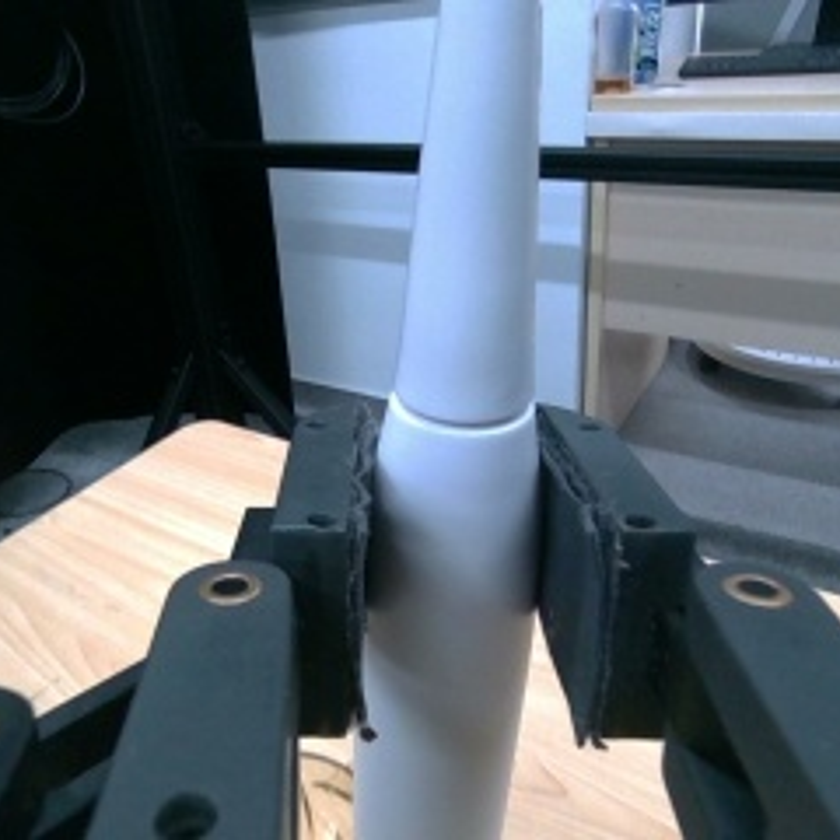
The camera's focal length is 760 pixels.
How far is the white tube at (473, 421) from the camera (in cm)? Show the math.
Physical span ≈ 1.7 cm
Endpoints: (389, 416), (533, 425)
Span in the image = √((533 - 389)² + (425 - 416)²) = 144 px
Depth = focal length × physical span / span in the image = 760 × 1.7 / 144 = 9.0 cm
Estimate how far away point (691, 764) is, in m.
0.069
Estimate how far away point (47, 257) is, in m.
1.459
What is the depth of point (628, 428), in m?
1.647
